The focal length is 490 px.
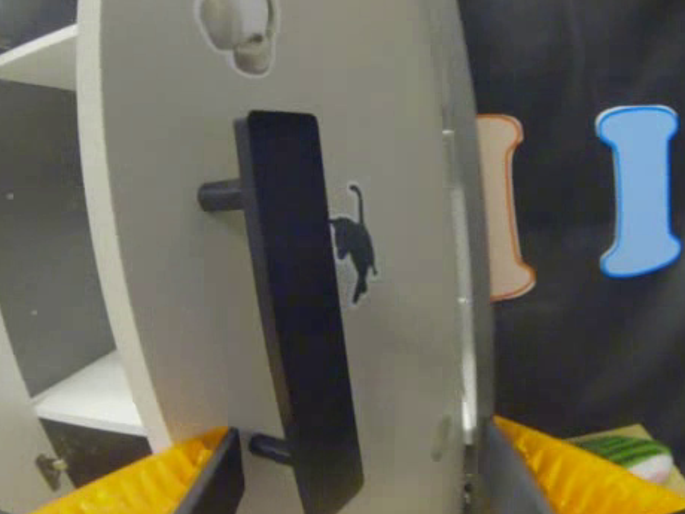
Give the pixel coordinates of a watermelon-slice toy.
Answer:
(629,449)

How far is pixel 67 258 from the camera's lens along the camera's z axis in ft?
1.867

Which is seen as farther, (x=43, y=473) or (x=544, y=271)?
(x=544, y=271)

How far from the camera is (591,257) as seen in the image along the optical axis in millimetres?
662

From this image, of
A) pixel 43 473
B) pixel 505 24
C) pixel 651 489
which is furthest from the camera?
pixel 505 24

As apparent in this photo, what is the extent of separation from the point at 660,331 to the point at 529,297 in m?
0.258

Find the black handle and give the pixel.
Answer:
(297, 313)

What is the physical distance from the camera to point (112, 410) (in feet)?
1.474

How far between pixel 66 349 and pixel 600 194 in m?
0.798

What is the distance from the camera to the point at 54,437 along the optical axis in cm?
48.0

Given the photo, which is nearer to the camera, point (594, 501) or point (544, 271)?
point (594, 501)

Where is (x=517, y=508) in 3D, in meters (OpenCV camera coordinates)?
(0.046, 0.077, 0.105)

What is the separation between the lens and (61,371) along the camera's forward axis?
528 mm

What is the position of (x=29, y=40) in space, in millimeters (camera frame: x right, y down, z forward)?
(-411, -312, 457)

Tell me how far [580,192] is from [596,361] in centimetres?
32.2

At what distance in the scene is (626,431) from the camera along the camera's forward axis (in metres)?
0.713

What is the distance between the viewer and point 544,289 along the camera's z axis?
27.20 inches

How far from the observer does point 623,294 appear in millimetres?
665

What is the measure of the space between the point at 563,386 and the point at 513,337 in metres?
0.149
